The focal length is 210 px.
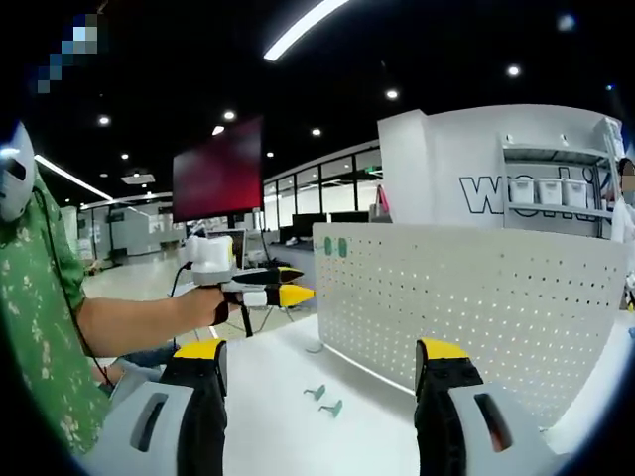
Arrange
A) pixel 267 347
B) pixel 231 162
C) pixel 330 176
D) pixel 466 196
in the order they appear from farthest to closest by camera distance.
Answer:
pixel 330 176
pixel 466 196
pixel 231 162
pixel 267 347

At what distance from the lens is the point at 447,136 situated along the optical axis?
2120 millimetres

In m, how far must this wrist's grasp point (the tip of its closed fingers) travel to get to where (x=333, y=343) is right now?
0.483

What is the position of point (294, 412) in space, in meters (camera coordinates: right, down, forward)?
(-0.057, 0.349, 0.334)

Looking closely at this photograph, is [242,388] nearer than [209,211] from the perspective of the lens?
Yes

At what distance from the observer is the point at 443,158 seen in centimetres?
225.1

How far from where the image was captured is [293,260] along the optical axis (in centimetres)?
273.4

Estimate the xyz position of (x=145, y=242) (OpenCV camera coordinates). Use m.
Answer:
(-5.065, -0.090, 4.455)

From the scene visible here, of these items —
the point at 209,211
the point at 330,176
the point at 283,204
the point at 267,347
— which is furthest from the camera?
the point at 283,204

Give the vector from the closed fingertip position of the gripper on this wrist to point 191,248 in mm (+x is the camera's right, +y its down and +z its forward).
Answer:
(-197, -51, 132)

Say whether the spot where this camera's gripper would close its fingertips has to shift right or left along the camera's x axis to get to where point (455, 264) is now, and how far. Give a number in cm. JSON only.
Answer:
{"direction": "right", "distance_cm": 20.0}

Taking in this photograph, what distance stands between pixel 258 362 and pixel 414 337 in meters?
0.418

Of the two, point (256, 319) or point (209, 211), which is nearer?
point (209, 211)

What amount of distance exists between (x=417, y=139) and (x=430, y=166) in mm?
389

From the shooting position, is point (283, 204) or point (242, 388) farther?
point (283, 204)

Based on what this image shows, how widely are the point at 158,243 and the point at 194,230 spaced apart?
1.746 m

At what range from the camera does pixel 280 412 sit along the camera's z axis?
0.332 meters

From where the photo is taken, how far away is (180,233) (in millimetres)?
5049

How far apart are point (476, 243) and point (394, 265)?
163 mm

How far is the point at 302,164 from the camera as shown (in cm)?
504.2

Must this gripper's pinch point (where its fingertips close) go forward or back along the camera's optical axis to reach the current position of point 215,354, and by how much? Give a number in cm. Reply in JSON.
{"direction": "back", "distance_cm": 4.2}

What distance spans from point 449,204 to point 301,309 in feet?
7.773

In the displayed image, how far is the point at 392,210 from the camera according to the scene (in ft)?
8.866

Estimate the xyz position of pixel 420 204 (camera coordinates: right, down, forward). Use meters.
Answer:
(1.232, -0.510, 2.382)

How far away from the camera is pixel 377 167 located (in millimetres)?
3624

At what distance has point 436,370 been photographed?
0.217 ft

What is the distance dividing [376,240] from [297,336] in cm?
44.6
